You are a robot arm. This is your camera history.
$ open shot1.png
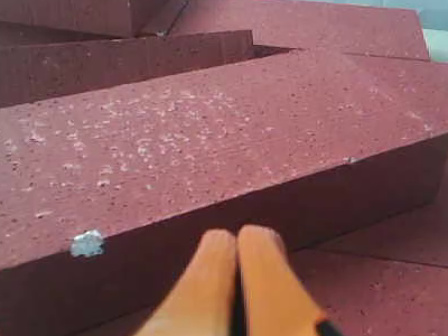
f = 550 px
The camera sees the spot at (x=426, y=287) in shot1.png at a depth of 0.277 m.
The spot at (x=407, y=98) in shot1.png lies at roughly 0.419 m from the camera.
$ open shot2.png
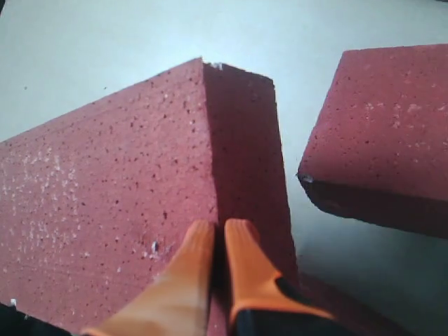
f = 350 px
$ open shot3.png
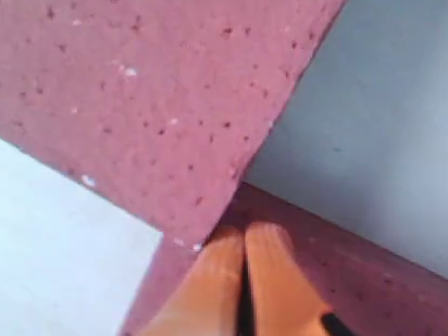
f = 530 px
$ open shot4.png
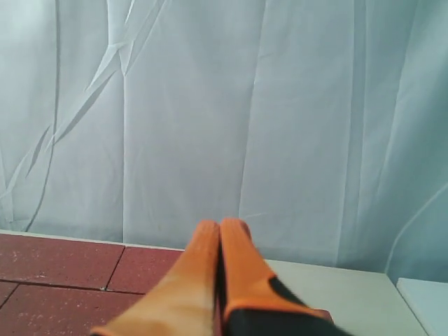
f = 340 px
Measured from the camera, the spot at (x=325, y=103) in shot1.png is 0.317 m away.
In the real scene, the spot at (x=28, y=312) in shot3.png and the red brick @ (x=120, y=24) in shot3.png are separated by 0.138 m, point to point.
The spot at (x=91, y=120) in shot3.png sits 0.120 m from the camera.
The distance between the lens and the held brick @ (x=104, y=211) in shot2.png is 0.153 m.
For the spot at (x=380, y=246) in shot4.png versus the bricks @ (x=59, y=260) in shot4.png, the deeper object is the spot at (x=380, y=246) in shot4.png.
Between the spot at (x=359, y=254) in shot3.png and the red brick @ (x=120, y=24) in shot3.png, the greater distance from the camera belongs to the spot at (x=359, y=254) in shot3.png.
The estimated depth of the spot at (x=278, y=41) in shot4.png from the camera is 0.612 m.
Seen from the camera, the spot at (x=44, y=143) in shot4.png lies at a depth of 0.699 m.
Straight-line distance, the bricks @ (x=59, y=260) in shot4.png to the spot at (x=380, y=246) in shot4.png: 0.617 m.
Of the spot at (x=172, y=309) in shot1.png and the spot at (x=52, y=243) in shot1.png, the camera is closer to the spot at (x=172, y=309) in shot1.png.
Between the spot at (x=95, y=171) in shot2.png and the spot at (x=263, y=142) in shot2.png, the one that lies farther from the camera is the spot at (x=95, y=171) in shot2.png.
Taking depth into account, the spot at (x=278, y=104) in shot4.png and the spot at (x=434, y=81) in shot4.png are 0.275 m apart.
